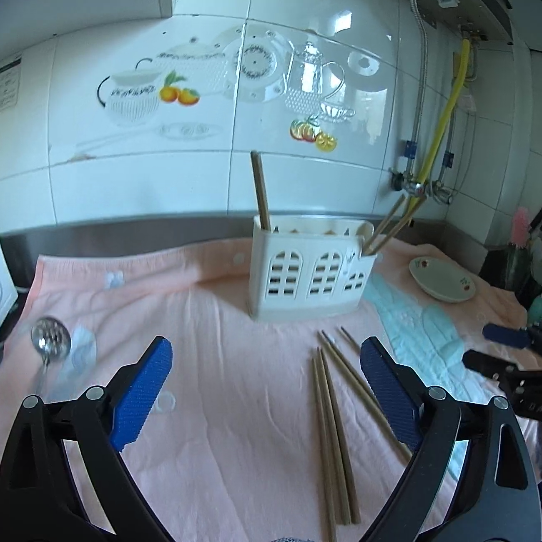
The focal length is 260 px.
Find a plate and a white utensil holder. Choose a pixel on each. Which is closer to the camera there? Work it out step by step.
Plate: pixel (440, 279), depth ≈ 52.9 cm
White utensil holder: pixel (308, 269), depth ≈ 34.8 cm
Depths: 34.8 < 52.9
Closer to the camera: white utensil holder
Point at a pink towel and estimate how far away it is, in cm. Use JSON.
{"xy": [227, 465], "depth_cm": 19.0}
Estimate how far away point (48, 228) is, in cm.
33.3
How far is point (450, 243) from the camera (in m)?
0.620
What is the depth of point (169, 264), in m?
0.414
